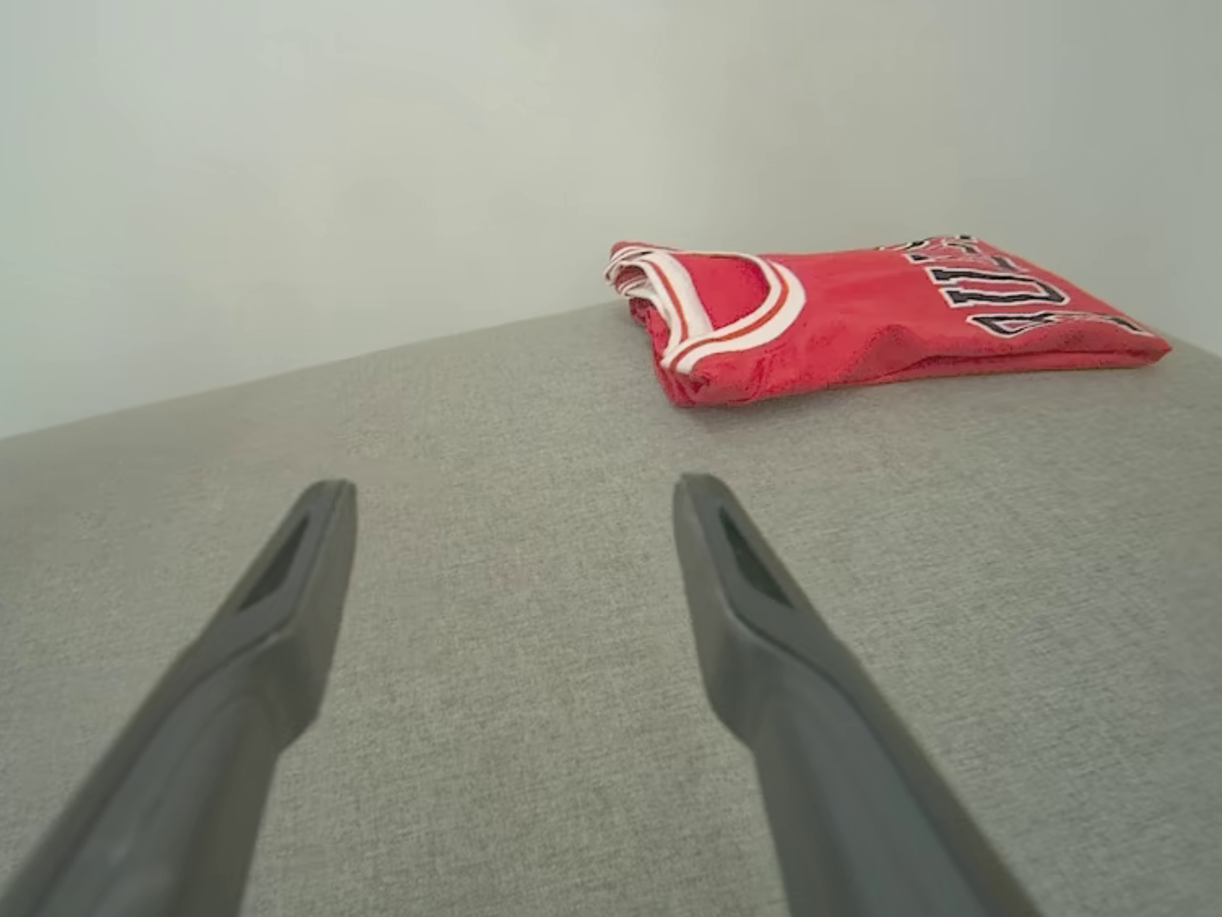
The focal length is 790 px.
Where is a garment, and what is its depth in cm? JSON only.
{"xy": [782, 324], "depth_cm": 32.9}
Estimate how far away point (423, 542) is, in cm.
28.3
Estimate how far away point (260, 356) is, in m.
0.64
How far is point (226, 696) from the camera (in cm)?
7.5
